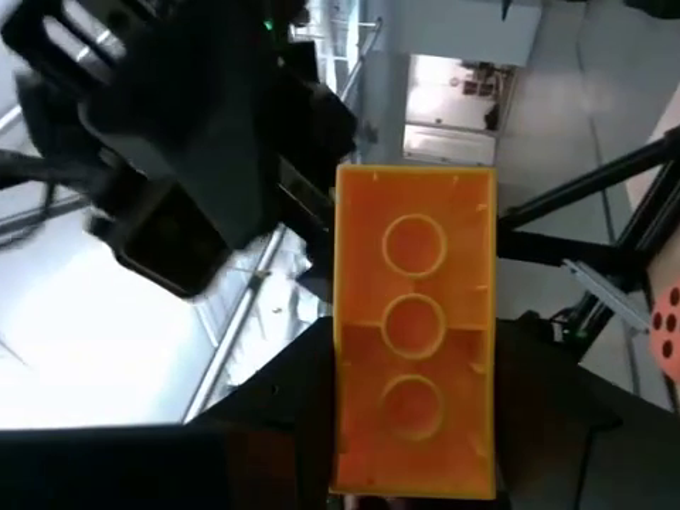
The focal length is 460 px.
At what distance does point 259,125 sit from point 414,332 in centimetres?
6.7

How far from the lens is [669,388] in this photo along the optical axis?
50.1 centimetres

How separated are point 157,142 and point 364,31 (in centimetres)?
508.6

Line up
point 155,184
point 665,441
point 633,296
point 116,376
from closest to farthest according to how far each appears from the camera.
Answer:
1. point 665,441
2. point 155,184
3. point 633,296
4. point 116,376

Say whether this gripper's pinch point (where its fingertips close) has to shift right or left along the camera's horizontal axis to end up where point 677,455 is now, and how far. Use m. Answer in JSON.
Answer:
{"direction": "right", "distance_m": 0.017}

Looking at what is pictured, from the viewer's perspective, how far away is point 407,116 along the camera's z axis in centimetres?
507.8

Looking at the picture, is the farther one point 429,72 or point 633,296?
point 429,72

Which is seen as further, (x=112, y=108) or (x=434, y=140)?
(x=434, y=140)

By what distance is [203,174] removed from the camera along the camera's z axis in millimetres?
128

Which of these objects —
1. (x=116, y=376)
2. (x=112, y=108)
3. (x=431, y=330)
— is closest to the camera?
(x=431, y=330)

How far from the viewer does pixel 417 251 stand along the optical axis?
9.1 cm

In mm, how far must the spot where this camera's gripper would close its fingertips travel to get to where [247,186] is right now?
54

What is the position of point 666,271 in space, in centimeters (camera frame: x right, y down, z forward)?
(41.1, 2.0, 54.8)

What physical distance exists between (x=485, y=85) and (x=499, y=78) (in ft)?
0.54

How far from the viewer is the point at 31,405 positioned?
250.3 cm

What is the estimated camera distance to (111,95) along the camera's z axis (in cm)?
13.5

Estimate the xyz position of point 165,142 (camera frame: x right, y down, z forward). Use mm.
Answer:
(-52, -34, 139)

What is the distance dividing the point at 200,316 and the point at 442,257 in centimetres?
366.9

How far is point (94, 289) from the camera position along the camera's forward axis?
2802mm

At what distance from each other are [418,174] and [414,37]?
540.2cm

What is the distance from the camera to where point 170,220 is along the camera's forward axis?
199 millimetres

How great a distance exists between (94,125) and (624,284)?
665 mm

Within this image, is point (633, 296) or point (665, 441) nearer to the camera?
point (665, 441)

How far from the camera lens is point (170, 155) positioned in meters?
0.14

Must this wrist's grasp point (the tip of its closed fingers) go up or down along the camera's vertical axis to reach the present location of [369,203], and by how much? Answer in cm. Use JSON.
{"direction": "up", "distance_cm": 3.0}

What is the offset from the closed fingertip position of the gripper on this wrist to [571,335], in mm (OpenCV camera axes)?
(392, 122, 670)

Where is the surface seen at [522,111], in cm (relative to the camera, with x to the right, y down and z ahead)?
(218.9, -172.8, 535.8)
